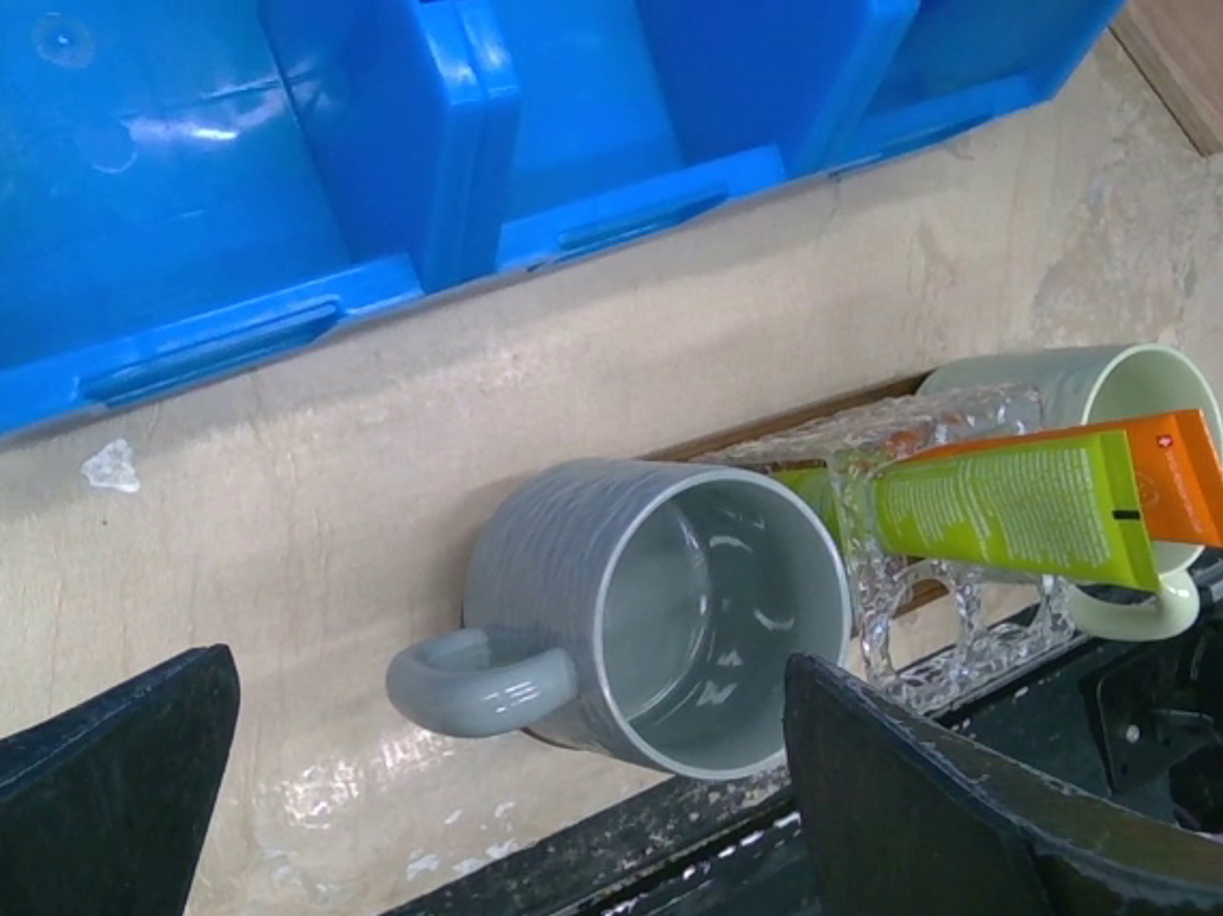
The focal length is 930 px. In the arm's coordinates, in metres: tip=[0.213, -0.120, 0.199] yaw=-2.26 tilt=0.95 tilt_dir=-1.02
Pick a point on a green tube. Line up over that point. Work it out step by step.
Green tube: pixel (1030, 503)
Spot straight below the gripper: (296, 605)
Gap right in the image ≈ 0.177 m
Gap up in the image ≈ 0.035 m
Image right, in the arm's axes = (cos(yaw), sin(yaw)) = (cos(-2.26), sin(-2.26)) = (-0.636, -0.772)
Image up, in the arm's axes = (-sin(yaw), cos(yaw)) = (0.772, -0.636)
Move = gap right × image right + gap up × image up = 0.177 × (-0.636, -0.772) + 0.035 × (0.772, -0.636) = (-0.086, -0.159) m
New position = tip + move = (0.213, -0.120) + (-0.086, -0.159) = (0.127, -0.279) m
Length of the move = √((-0.086)² + (-0.159)²) = 0.181 m
Lined up already (within 0.02 m)? 0.181 ≥ 0.02, so no
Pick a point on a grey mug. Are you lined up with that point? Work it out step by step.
Grey mug: pixel (657, 571)
Spot straight below the gripper: (296, 605)
Gap right in the image ≈ 0.123 m
Gap up in the image ≈ 0.013 m
Image right, in the arm's axes = (cos(yaw), sin(yaw)) = (cos(-2.26), sin(-2.26)) = (-0.636, -0.772)
Image up, in the arm's axes = (-sin(yaw), cos(yaw)) = (0.772, -0.636)
Move = gap right × image right + gap up × image up = 0.123 × (-0.636, -0.772) + 0.013 × (0.772, -0.636) = (-0.068, -0.103) m
New position = tip + move = (0.213, -0.120) + (-0.068, -0.103) = (0.145, -0.223) m
Length of the move = √((-0.068)² + (-0.103)²) = 0.123 m
Lined up (within 0.02 m)? 0.123 ≥ 0.02, so no
